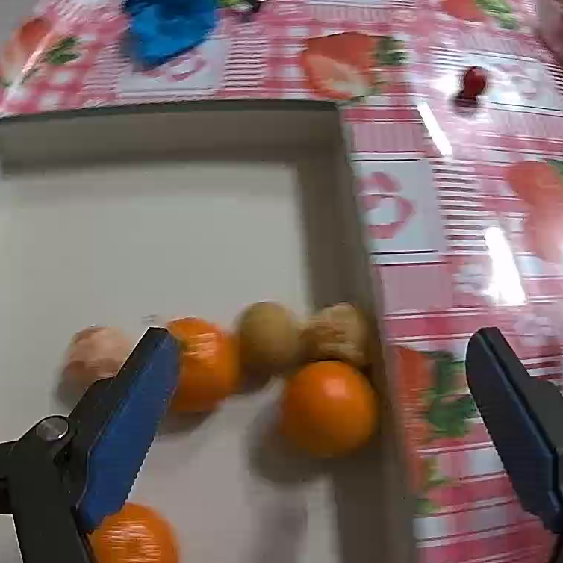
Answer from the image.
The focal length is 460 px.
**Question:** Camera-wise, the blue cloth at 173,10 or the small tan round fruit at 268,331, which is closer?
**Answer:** the small tan round fruit

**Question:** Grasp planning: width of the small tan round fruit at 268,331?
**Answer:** approximately 0.023 m

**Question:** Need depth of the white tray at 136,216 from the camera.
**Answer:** approximately 0.220 m

